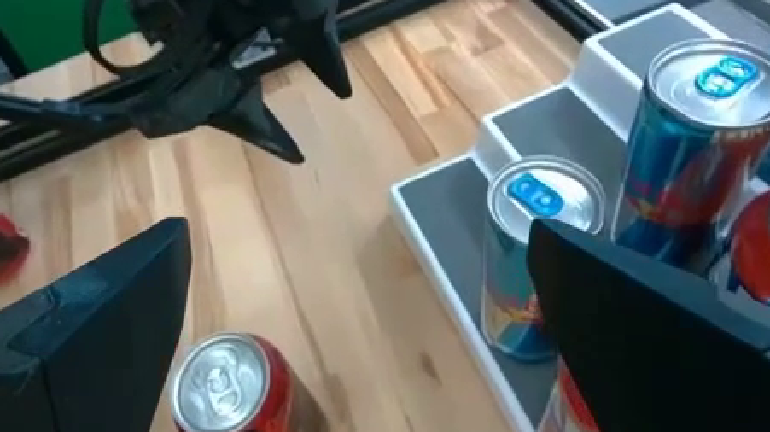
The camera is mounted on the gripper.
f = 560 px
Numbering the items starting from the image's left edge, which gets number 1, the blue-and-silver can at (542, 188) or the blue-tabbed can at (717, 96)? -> The blue-and-silver can.
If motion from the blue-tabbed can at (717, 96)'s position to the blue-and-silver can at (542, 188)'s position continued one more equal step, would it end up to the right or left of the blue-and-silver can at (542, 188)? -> Left.
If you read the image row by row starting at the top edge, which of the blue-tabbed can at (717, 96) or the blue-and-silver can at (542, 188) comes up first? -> The blue-tabbed can.
